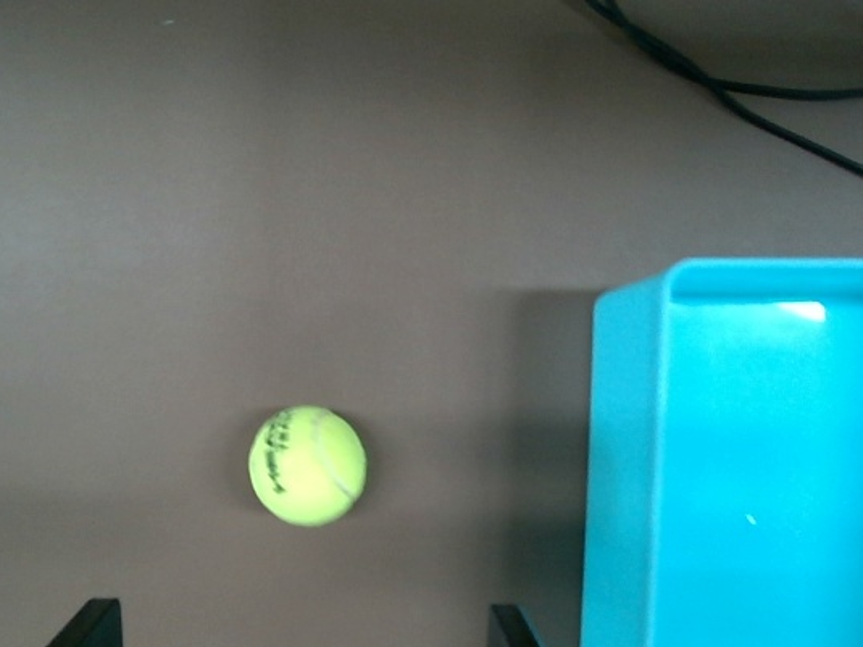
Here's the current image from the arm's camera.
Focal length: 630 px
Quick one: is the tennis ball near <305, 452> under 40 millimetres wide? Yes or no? No
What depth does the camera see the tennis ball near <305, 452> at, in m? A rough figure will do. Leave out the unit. 0.34
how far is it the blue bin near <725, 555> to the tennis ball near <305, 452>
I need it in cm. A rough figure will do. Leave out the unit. 31
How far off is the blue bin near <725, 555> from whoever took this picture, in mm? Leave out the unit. 429
